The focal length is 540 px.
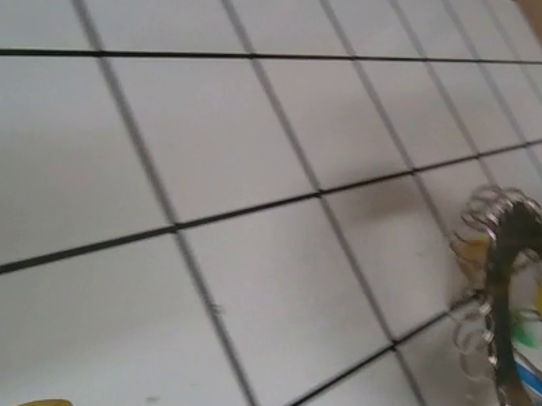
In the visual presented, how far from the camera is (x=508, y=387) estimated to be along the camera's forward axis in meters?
0.23

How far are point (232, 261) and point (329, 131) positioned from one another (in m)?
0.13

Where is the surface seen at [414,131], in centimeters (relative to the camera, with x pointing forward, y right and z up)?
(41.2, 11.3, 5.6)

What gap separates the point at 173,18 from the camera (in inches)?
12.81

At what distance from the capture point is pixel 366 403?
0.890ft

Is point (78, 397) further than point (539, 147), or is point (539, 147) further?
point (539, 147)

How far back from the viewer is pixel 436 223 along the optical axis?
0.37 meters

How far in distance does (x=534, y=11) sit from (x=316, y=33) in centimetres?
50.8

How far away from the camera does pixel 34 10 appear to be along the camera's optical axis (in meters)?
0.28

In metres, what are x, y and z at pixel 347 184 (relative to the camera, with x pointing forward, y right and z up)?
(0.342, 0.049, 0.012)

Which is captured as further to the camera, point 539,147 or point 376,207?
point 539,147

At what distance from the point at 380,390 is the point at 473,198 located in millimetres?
181

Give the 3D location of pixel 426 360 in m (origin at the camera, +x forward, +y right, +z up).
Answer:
(0.308, 0.093, -0.095)

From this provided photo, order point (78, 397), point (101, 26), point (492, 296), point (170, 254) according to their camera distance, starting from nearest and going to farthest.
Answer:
1. point (78, 397)
2. point (492, 296)
3. point (170, 254)
4. point (101, 26)

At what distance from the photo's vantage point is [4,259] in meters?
0.21

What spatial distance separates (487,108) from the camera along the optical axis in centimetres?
50.1

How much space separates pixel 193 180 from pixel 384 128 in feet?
0.57

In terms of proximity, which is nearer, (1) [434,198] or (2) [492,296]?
(2) [492,296]

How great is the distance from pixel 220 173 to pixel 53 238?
0.306 ft

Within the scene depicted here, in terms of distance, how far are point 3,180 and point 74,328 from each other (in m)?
0.07

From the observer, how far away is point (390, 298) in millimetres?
315

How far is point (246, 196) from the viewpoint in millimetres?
293

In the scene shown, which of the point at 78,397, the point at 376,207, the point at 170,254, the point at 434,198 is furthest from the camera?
the point at 434,198
